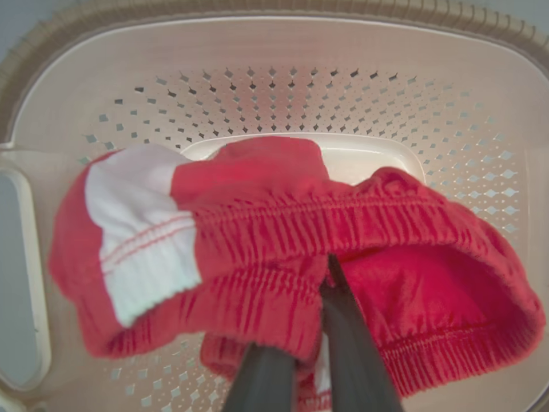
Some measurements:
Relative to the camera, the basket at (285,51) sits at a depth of 14.1 centimetres.
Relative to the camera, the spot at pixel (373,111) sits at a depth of 19.6 centimetres.
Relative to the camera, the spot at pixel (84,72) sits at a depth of 13.5 centimetres.
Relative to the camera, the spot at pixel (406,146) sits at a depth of 21.5 centimetres.
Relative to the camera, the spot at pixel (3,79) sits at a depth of 11.5 centimetres.
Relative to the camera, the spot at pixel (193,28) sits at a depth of 12.1 centimetres.
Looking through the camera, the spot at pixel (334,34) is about 12.6 centimetres away.
